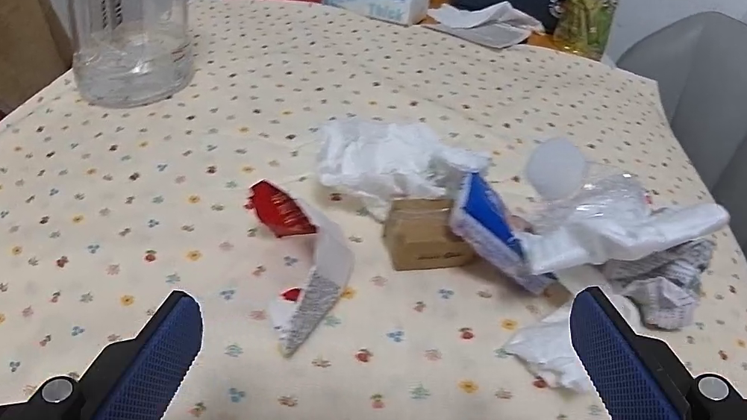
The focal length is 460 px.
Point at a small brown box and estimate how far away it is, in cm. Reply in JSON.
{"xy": [427, 236], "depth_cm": 24.5}
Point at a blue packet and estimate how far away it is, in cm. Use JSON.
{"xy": [489, 221], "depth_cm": 23.4}
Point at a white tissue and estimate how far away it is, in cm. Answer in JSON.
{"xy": [548, 352], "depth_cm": 20.2}
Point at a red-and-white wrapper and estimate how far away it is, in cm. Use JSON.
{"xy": [329, 262], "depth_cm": 22.2}
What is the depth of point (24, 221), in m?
0.23
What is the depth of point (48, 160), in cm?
28.4
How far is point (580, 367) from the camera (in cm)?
19.0
